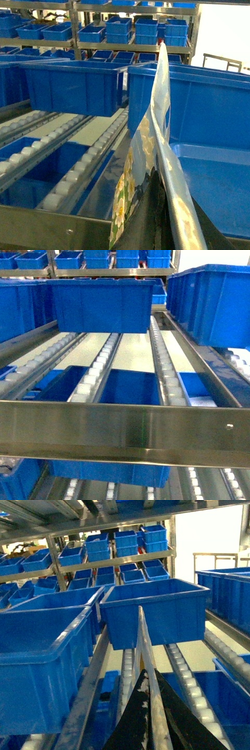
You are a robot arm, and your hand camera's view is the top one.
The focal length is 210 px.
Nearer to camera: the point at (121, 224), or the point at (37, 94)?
The nearer one is the point at (121, 224).

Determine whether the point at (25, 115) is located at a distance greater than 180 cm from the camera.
no

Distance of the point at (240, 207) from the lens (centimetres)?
Approximately 30.9 cm.

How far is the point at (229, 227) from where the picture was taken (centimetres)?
Looks like 26.7 cm.

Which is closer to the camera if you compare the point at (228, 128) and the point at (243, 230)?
The point at (243, 230), it seems.

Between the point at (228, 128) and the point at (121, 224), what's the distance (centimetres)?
Roughly 38.2 cm.

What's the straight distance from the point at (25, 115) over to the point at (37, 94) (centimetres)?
I get 10.1 cm.

